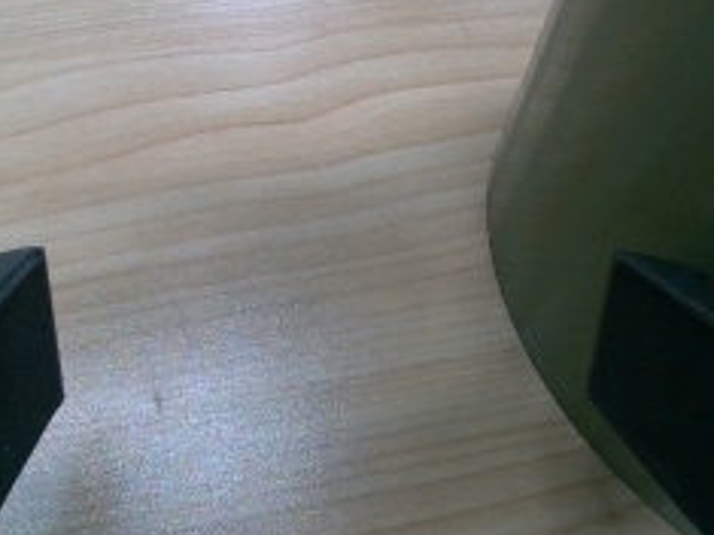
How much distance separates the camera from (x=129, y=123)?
160 millimetres

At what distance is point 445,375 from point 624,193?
2.12 inches

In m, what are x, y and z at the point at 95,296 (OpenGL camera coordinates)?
(-0.055, -0.006, -0.133)

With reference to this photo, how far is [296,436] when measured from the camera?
125mm

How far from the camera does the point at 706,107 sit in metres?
0.101

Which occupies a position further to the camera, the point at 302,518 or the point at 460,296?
the point at 460,296

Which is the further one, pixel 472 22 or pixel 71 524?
pixel 472 22

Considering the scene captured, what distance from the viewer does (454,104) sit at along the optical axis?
0.184 m

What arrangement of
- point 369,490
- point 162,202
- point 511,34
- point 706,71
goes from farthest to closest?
1. point 511,34
2. point 162,202
3. point 369,490
4. point 706,71

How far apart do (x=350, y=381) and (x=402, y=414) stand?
1.2cm

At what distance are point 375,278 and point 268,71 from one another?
68mm

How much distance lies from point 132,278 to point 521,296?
84 mm

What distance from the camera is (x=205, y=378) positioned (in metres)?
0.128

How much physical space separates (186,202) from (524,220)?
75 mm

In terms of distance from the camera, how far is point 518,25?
0.679 feet

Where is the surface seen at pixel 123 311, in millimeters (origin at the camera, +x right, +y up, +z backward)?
(-49, -9, -132)

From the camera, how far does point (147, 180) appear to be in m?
0.152

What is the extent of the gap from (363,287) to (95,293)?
0.188ft

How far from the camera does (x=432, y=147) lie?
0.569 feet

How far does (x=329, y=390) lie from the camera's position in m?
0.131

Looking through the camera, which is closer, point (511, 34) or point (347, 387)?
point (347, 387)

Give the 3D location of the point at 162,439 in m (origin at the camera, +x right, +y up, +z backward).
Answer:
(-0.037, -0.032, -0.120)

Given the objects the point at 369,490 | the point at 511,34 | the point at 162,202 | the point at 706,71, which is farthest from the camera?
the point at 511,34
